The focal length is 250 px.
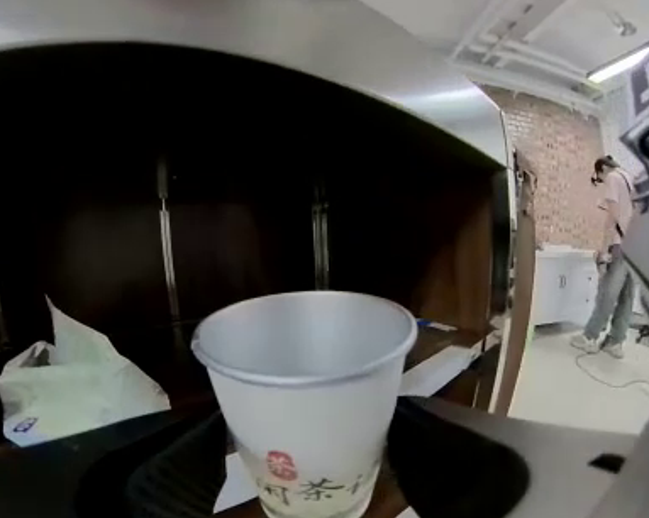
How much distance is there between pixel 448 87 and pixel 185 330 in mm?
524

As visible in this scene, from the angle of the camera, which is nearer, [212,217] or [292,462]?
[292,462]

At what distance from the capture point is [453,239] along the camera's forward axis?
38.2cm

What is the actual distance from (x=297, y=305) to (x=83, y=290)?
0.50m

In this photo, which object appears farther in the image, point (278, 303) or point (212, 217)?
point (212, 217)

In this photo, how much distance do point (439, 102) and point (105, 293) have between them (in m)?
0.57

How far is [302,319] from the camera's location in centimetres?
10.4

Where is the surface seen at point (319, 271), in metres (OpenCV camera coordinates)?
(-0.012, 0.033, 0.662)

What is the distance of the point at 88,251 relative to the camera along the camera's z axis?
14.05 inches

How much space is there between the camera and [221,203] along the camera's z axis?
50.6 cm

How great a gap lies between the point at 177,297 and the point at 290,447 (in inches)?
19.38

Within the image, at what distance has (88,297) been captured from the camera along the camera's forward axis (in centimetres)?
35.7

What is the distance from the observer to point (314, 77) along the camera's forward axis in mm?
112

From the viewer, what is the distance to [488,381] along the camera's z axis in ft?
1.10

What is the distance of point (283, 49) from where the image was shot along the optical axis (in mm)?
97

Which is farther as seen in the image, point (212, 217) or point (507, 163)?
point (212, 217)

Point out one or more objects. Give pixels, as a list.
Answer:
- white crumpled bag (78,378)
- person (612,251)
- cup (309,402)

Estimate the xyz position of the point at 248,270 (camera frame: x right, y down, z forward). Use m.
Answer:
(-0.168, 0.023, 0.551)
